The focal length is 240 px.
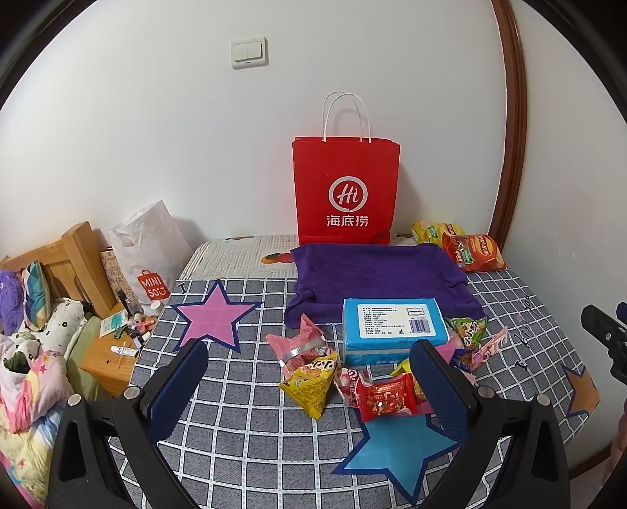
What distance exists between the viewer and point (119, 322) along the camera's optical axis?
0.607 metres

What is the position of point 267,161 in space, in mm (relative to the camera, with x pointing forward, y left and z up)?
(563, 107, 284)

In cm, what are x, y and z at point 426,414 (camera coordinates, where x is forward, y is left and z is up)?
(25.6, -15.7, -19.2)

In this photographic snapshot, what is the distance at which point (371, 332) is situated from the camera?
318mm

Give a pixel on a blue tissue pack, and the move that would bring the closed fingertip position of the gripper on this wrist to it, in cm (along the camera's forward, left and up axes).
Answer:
(394, 323), offset (19.6, -12.2, -3.9)

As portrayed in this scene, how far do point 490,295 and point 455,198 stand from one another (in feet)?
1.144

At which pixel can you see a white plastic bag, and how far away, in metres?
[146, 250], 0.507 metres

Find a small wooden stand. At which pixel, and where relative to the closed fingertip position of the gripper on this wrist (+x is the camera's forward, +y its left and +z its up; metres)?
[109,356], offset (0.368, 0.591, -0.216)

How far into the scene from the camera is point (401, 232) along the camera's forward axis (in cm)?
69.3

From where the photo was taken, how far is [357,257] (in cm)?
54.9

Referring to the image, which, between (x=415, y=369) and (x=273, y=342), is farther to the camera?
(x=273, y=342)

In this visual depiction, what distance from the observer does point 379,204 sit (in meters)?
0.510

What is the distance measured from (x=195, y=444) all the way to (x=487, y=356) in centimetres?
45.1

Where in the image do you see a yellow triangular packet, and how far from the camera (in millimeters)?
[311,382], 270 millimeters

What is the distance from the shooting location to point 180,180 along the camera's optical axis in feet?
1.865

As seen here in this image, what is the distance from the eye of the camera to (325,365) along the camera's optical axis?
28.8 centimetres

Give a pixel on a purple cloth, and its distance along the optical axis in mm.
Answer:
(380,276), 507 mm

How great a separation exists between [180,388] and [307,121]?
600 millimetres

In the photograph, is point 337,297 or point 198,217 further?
point 198,217

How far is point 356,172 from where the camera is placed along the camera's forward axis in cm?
46.5

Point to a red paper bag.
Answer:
(347, 193)

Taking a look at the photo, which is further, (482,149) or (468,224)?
(468,224)

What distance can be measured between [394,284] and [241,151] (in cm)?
48.8
